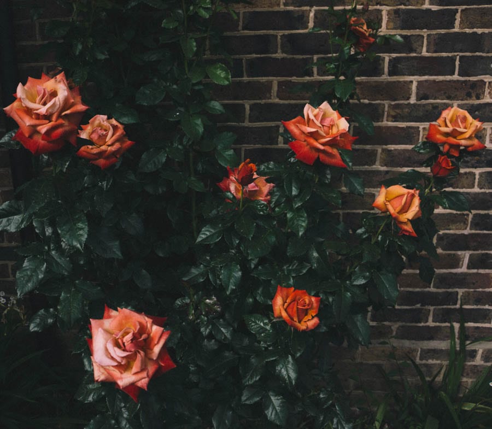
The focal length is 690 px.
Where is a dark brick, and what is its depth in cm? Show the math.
Location: (450, 90)
Edge pixels: (416, 90), (484, 89)
Span in the image = √((484 − 416)² + (90 − 89)²) = 68 px
Actual span ≈ 21.5 cm
Distance from the camera = focal length × actual span ÷ span in the image = 690 × 21.5 ÷ 68 = 218.2 cm
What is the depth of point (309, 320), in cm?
176.3
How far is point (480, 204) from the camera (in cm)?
230.0
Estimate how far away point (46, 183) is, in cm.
173.4
